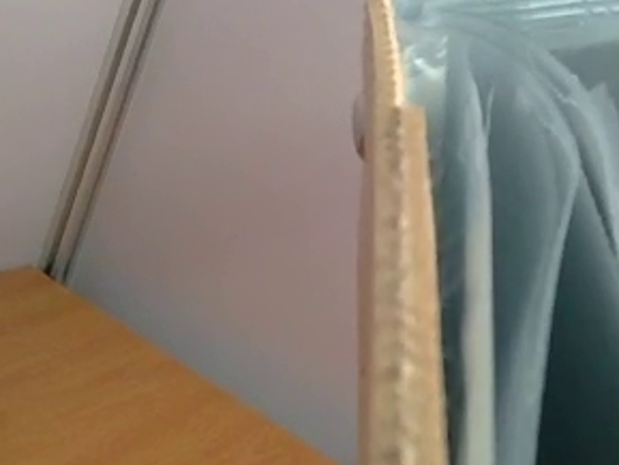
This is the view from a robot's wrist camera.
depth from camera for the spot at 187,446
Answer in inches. 31.2
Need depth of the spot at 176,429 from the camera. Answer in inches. 32.0
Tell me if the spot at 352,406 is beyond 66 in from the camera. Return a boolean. False
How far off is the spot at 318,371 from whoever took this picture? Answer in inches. 35.7
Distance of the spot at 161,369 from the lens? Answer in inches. 35.3
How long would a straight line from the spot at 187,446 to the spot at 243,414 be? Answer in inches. 3.7
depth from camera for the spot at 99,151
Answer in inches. 38.4
